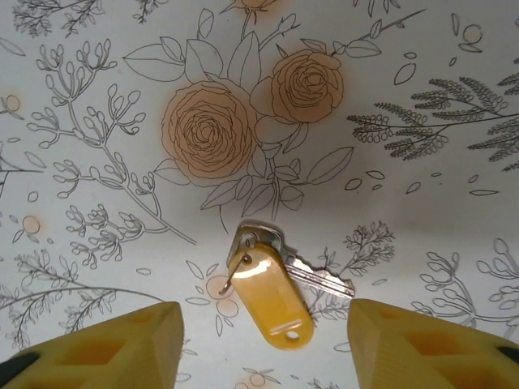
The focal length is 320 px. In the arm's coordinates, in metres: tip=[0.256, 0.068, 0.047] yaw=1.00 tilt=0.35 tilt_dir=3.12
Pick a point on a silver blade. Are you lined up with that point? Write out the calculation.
Silver blade: pixel (323, 281)
Spot straight below the gripper: (280, 271)
Gap right in the picture ≈ 0.016 m
Gap up in the picture ≈ -0.005 m
Picture right, in the arm's axes = (cos(yaw), sin(yaw)) = (cos(1.00), sin(1.00)) = (0.540, 0.841)
Picture up, in the arm's axes = (-sin(yaw), cos(yaw)) = (-0.841, 0.540)
Move = gap right × picture right + gap up × picture up = 0.016 × (0.540, 0.841) + (-0.005) × (-0.841, 0.540) = (0.013, 0.011) m
Target = tip + move = (0.256, 0.068) + (0.013, 0.011) = (0.269, 0.079) m
Length of the move = √(0.013² + 0.011²) = 0.017 m
Lined up (within 0.02 m)? 0.017 < 0.02, so yes
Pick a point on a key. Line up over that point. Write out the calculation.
Key: pixel (272, 302)
Spot straight below the gripper: (280, 271)
Gap right in the picture ≈ -0.004 m
Gap up in the picture ≈ -0.014 m
Picture right, in the arm's axes = (cos(yaw), sin(yaw)) = (cos(1.00), sin(1.00)) = (0.540, 0.841)
Picture up, in the arm's axes = (-sin(yaw), cos(yaw)) = (-0.841, 0.540)
Move = gap right × picture right + gap up × picture up = -0.004 × (0.540, 0.841) + (-0.014) × (-0.841, 0.540) = (0.010, -0.011) m
Target = tip + move = (0.256, 0.068) + (0.010, -0.011) = (0.266, 0.057) m
Length of the move = √(0.010² + (-0.011)²) = 0.015 m
Lined up to begin with (within 0.02 m)? 0.015 < 0.02, so yes
